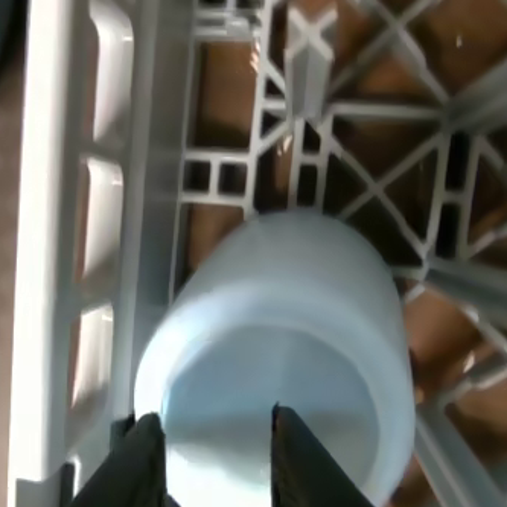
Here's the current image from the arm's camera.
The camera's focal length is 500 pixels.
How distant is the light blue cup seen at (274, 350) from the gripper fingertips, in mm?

24

